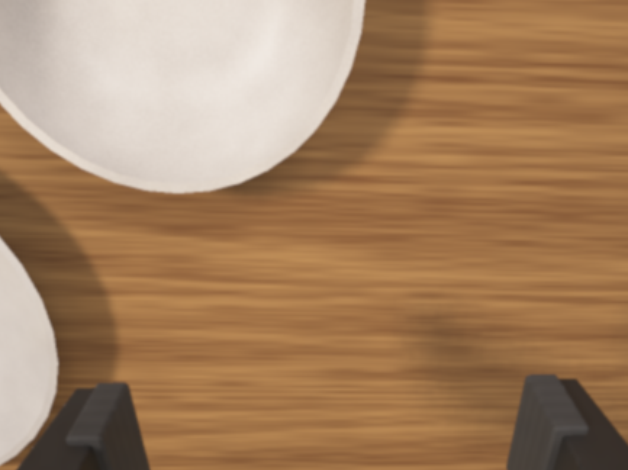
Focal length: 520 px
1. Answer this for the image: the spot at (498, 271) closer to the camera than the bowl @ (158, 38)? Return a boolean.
False
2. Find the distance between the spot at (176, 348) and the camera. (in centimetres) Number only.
23.1
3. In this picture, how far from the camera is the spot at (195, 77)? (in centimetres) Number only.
18.4
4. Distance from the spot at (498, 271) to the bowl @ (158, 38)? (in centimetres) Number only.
15.6
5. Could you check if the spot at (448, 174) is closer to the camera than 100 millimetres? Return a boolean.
False
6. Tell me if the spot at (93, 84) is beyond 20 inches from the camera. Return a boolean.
False
